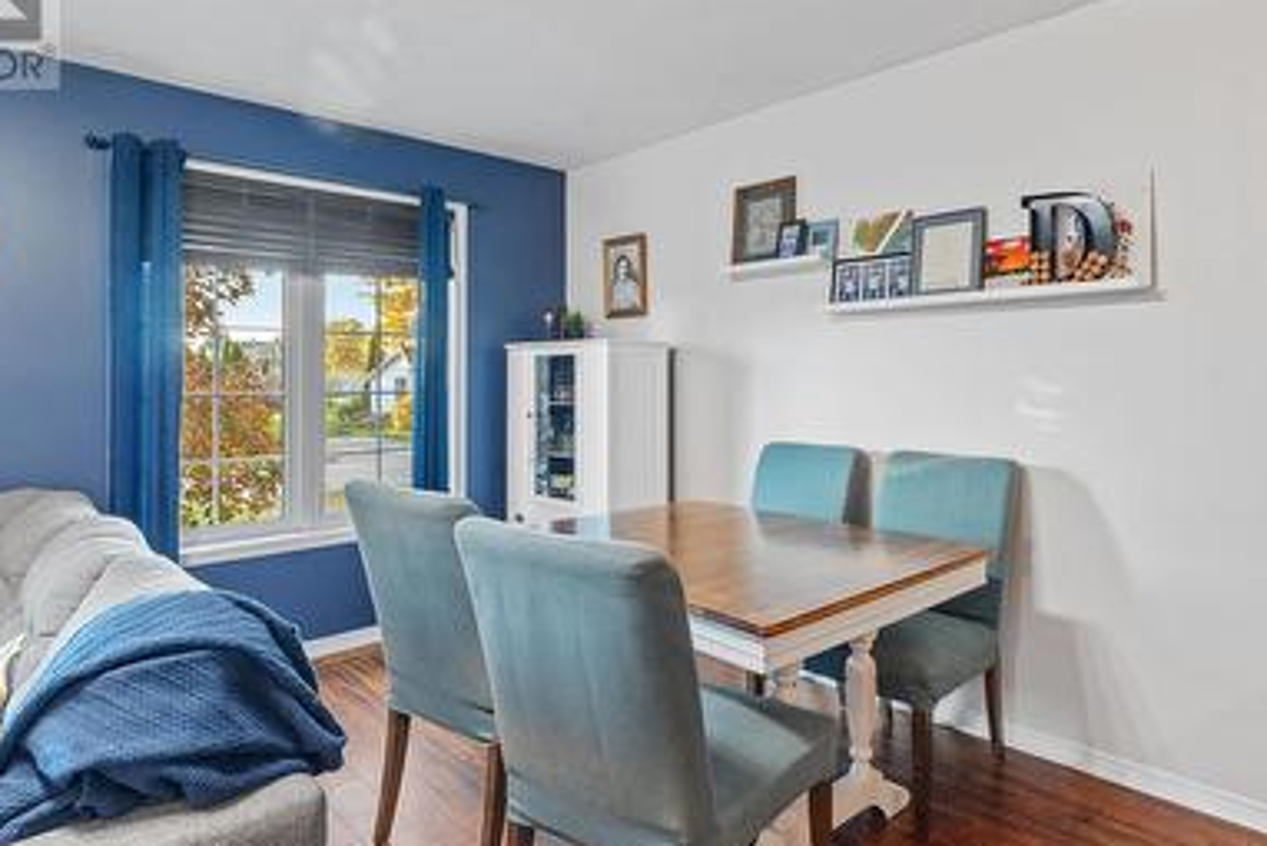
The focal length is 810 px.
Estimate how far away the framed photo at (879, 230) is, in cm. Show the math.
Opposite edges: (837, 239), (910, 227)
Real size: about 28.0 cm
Size in the image = sqrt((910 - 837)^2 + (239 - 227)^2) = 74 px
Distance = focal length * real size / size in the image = 810 * 28.0 / 74 = 306.5 cm
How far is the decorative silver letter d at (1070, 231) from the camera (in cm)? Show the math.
Opposite edges: (1028, 237), (1120, 237)
Real size: about 29.0 cm
Size in the image = 1120 - 1028 = 92 px
Distance = focal length * real size / size in the image = 810 * 29.0 / 92 = 255.3 cm
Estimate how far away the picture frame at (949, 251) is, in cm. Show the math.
Opposite edges: (949, 210), (949, 293)
Real size: about 29.1 cm
Size in the image = 293 - 210 = 83 px
Distance = focal length * real size / size in the image = 810 * 29.1 / 83 = 284.0 cm
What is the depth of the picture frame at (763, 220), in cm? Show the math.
Opposite edges: (763, 180), (763, 260)
Real size: about 34.5 cm
Size in the image = 260 - 180 = 80 px
Distance = focal length * real size / size in the image = 810 * 34.5 / 80 = 349.3 cm
